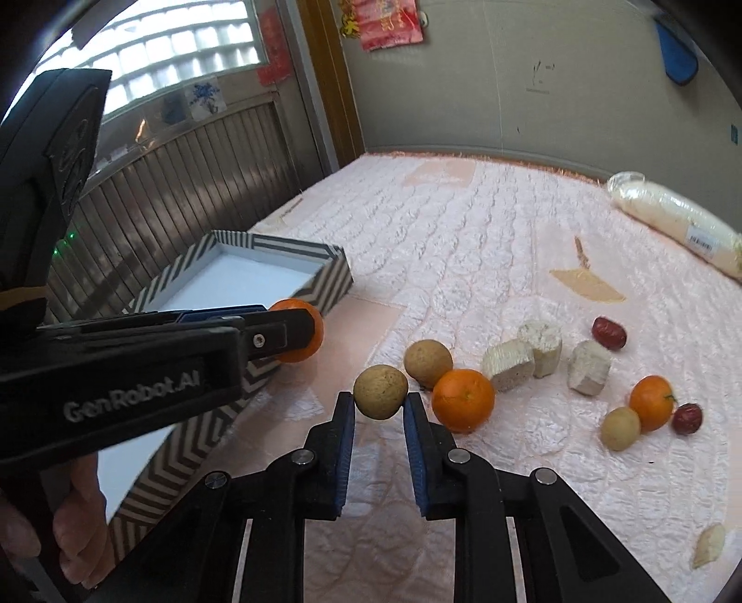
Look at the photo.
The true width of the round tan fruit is 2.2 centimetres.
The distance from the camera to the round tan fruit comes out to 11.7 centimetres.
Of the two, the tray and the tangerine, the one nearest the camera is the tangerine.
